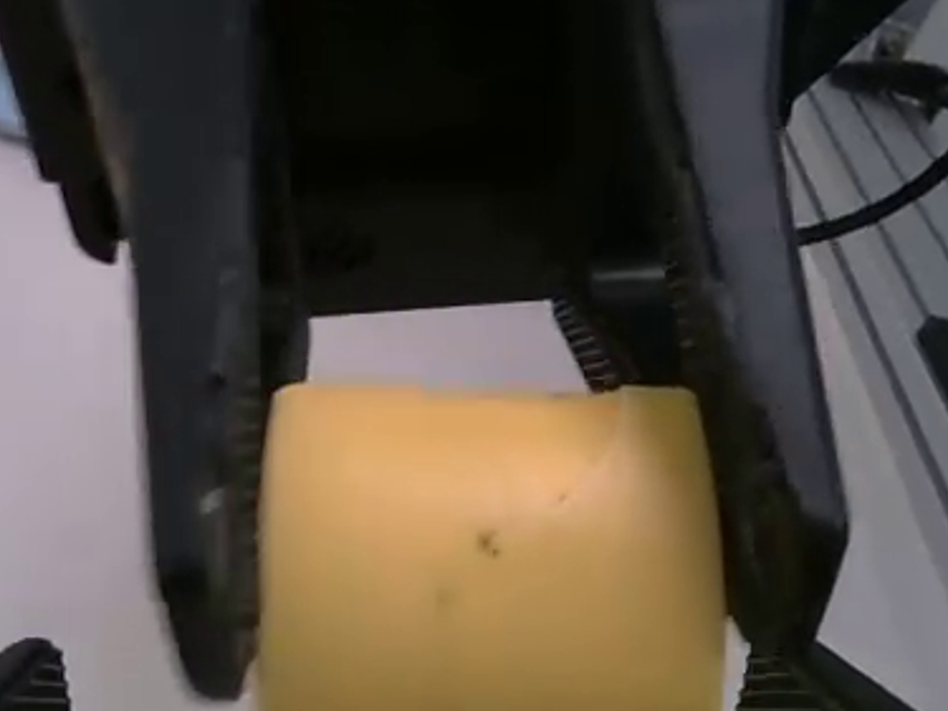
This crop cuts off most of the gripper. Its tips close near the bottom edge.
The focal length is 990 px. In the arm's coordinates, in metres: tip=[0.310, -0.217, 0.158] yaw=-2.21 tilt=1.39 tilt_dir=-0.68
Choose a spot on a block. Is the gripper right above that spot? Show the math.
Block: pixel (489, 588)
Going straight down, the gripper lands at: (408, 687)
Gap right in the picture ~ -0.001 m
Gap up in the picture ~ -0.013 m (measured parallel to the ground, though from here the point appears above the landing spot)
Picture right, in the arm's axes = (cos(yaw), sin(yaw)) = (cos(-2.21), sin(-2.21)) = (-0.597, -0.803)
Picture up, in the arm's axes = (-sin(yaw), cos(yaw)) = (0.803, -0.597)
Move = gap right * picture right + gap up * picture up = -0.001 * (-0.597, -0.803) + (-0.013) * (0.803, -0.597) = (-0.010, 0.009) m
New position = tip + move = (0.310, -0.217) + (-0.010, 0.009) = (0.300, -0.208) m
Distance to move = sqrt((-0.010)**2 + 0.009**2) = 0.013 m
Lined up (within 0.02 m)? 0.013 < 0.02, so yes
